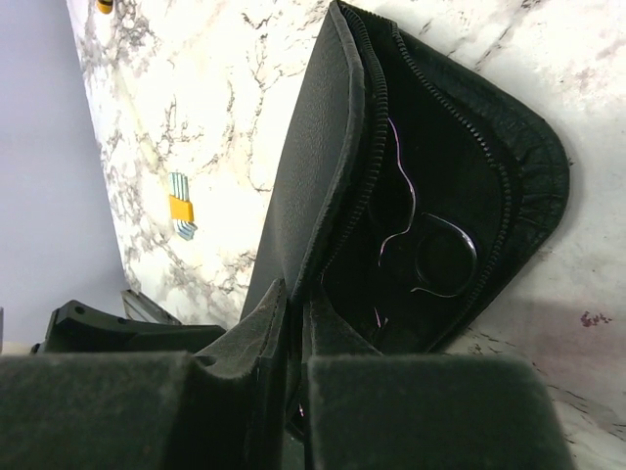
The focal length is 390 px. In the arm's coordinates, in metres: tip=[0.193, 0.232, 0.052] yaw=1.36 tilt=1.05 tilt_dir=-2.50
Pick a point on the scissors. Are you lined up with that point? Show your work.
Scissors: at (426, 254)
Spot straight below the gripper: (373, 266)
Error right in the image ≈ 0.036 m
Error up in the image ≈ 0.017 m
Image right, in the arm's axes = (cos(yaw), sin(yaw)) = (cos(1.36), sin(1.36)) = (0.209, 0.978)
Image up, in the arm's axes = (-sin(yaw), cos(yaw)) = (-0.978, 0.209)
Move = error right · image right + error up · image up = 0.036 · (0.209, 0.978) + 0.017 · (-0.978, 0.209) = (-0.009, 0.039) m
Target = tip + move = (0.193, 0.232) + (-0.009, 0.039) = (0.184, 0.271) m
Length of the move = √((-0.009)² + 0.039²) = 0.040 m
Lined up (within 0.02 m)? 0.040 ≥ 0.02, so no
